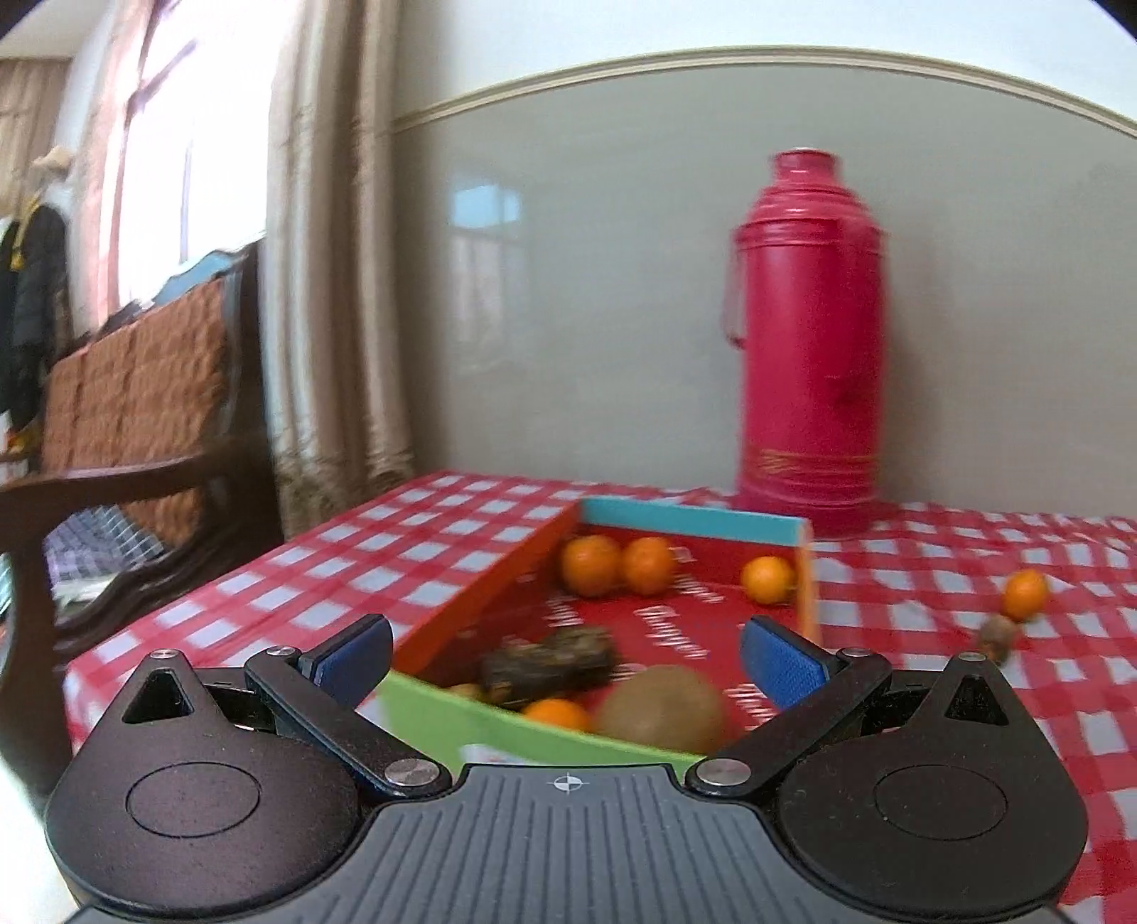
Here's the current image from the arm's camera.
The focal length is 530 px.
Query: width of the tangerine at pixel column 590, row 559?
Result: approximately 3.9cm
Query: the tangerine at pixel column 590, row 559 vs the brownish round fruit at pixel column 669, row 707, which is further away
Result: the tangerine
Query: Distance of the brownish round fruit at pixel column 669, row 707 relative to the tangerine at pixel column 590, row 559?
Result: approximately 16.3cm
